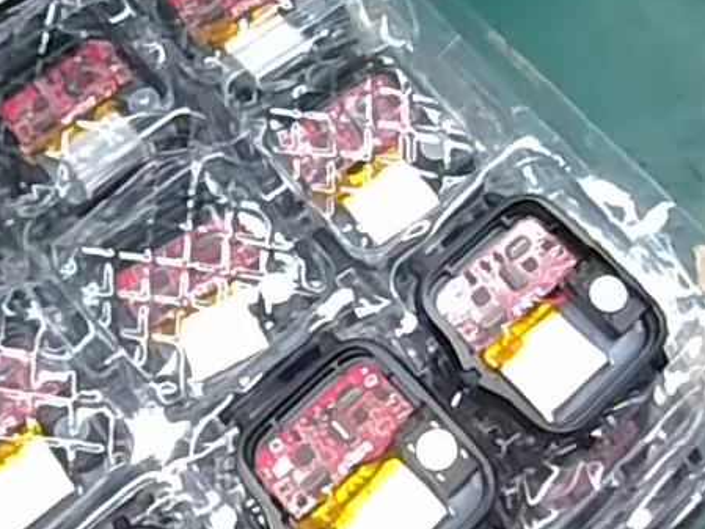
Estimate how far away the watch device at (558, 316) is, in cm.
18.0
